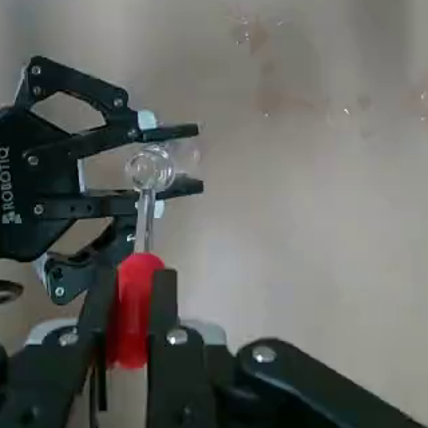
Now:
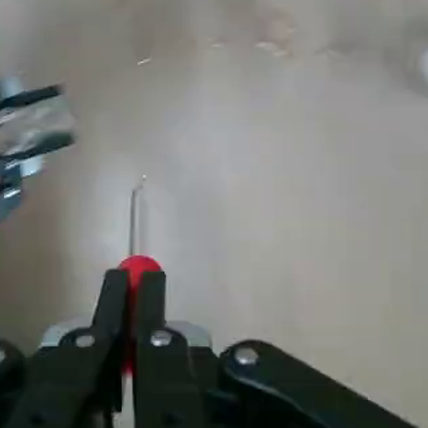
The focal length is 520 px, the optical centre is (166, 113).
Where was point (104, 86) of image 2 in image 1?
[220, 135]
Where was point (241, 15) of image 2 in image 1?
[391, 77]
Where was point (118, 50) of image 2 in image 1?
[241, 98]
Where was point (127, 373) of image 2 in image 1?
on the gripper
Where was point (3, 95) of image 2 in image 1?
[141, 126]
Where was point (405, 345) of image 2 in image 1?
out of view
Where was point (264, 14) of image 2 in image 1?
[418, 79]
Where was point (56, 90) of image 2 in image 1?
[198, 128]
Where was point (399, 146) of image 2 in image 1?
out of view
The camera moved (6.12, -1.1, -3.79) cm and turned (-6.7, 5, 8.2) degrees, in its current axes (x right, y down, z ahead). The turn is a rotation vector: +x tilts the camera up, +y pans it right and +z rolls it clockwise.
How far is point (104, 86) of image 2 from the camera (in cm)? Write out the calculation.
Same point in image 1: (220, 135)
Lens distortion: small
With the camera's turn undone = (220, 135) rotated by (6.7, -5, -8.2) degrees = (173, 70)
Shift in x = 173 − 104 = 69 px
Pixels from centre = 173 − 166 = 7 px
Depth = (focal length × move right − pixels from centre × move ahead) / shift = (520 × 6.12 − 7 × (-3.79)) / 69 = (3182.4 − (-26.53)) / 69 = 3208.93 / 69 = 46.5 cm
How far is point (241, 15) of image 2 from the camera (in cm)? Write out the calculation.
Same point in image 1: (391, 77)
Lens distortion: small
With the camera's turn undone = (391, 77) rotated by (6.7, -5, -8.2) degrees = (331, -11)
Shift in x = 331 − 241 = 90 px
Pixels from centre = 331 − 166 = 165 px
Depth = (focal length × move right − pixels from centre × move ahead) / shift = (520 × 6.12 − 165 × (-3.79)) / 90 = (3182.4 − (-625.35)) / 90 = 3807.75 / 90 = 42.3 cm
